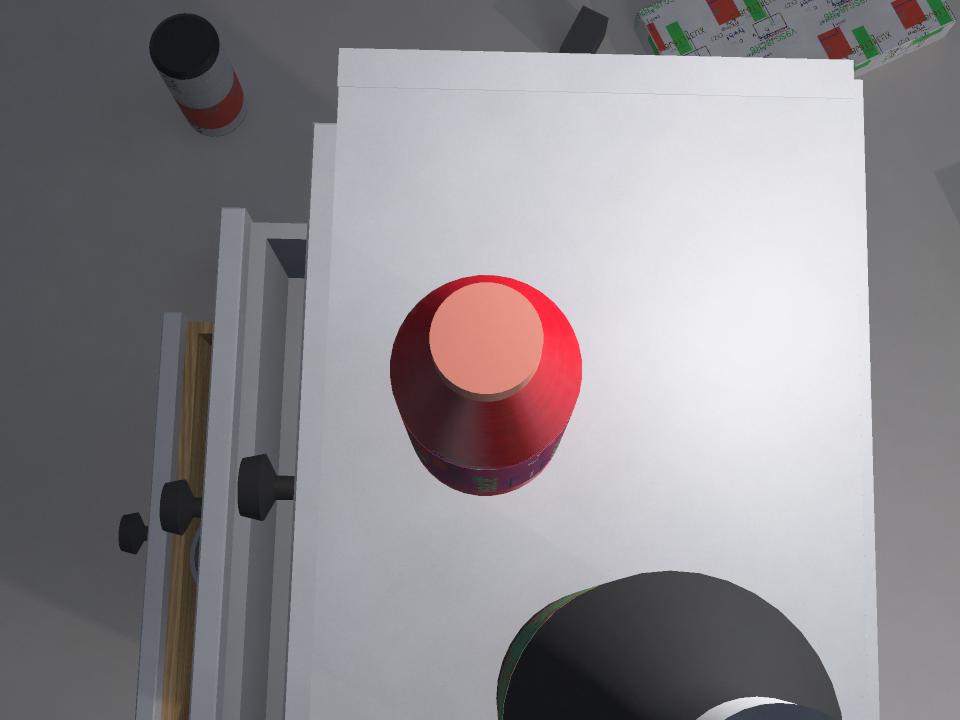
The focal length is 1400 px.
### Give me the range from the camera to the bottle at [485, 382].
14.4 inches.

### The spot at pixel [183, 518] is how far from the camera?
27.0 inches.

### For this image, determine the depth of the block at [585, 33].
45.5 inches.

